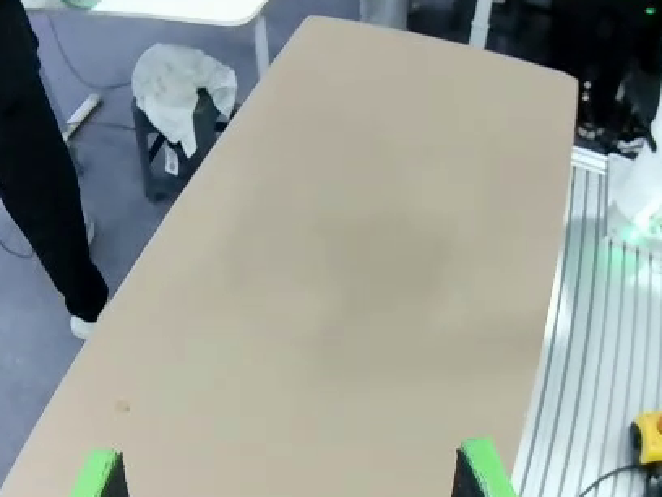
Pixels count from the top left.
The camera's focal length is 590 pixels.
Estimate how far point 104,7 lies from point 305,26 in the physical scene.
(1) 2.6 ft
(2) 1.8 ft
(3) 3.9 ft
(4) 5.9 ft
(2)
If I'm looking through this camera, how far away is point 104,7?
(1) 4.4 ft
(2) 2.1 ft
(3) 19.6 ft
(4) 9.3 ft
(1)
For this image, is the camera closer to point 122,57 or not, when compared with point 5,146?
(1) No
(2) Yes
(1)
How much distance separates the camera from point 205,143?
(1) 1.9 ft
(2) 6.0 ft
(3) 3.4 ft
(4) 1.1 ft
(2)
Along the viewing direction, how far away is point 614,475?
(1) 2.6 ft
(2) 8.9 ft
(3) 4.8 ft
(1)
